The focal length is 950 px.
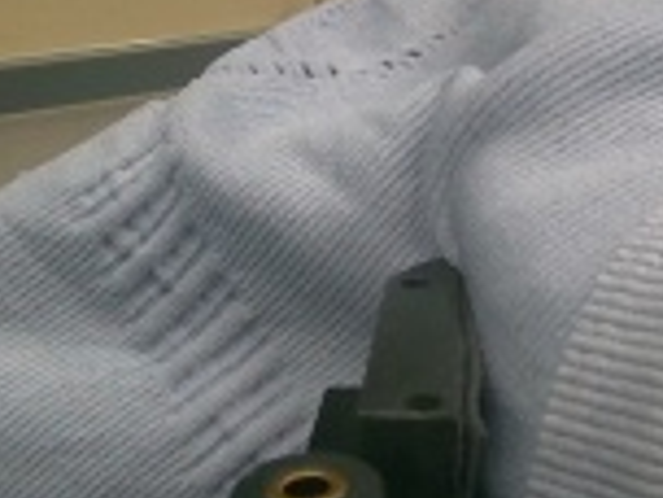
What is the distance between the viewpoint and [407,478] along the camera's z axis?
0.076 m

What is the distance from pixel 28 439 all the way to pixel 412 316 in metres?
0.062

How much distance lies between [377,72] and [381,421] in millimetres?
100

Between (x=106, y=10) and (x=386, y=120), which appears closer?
(x=386, y=120)

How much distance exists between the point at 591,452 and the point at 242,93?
0.109 meters

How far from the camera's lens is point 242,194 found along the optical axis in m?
0.144

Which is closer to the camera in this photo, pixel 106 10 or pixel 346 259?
pixel 346 259

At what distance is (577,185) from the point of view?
0.101 metres

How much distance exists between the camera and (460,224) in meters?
0.115

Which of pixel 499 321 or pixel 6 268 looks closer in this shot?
pixel 499 321

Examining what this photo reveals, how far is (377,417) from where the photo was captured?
0.250 ft

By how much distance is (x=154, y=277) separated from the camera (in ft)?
0.485

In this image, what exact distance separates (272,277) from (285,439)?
24mm

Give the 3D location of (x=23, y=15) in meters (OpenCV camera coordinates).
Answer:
(-0.137, -0.107, 0.465)

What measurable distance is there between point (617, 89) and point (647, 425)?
5.1 centimetres

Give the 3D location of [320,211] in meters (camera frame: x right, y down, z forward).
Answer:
(-0.001, -0.005, 0.138)

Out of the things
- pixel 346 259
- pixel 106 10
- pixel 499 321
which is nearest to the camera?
pixel 499 321

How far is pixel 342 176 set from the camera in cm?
14.2

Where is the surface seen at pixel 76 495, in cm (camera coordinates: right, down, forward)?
(-3.2, 3.2, 12.9)

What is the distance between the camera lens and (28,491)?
5.08 inches

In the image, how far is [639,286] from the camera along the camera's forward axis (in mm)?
80

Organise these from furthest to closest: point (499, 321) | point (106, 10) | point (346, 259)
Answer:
point (106, 10) → point (346, 259) → point (499, 321)
